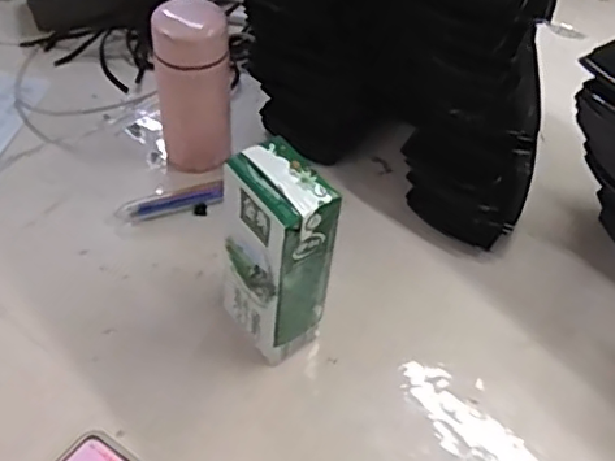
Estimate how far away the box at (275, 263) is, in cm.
42.1
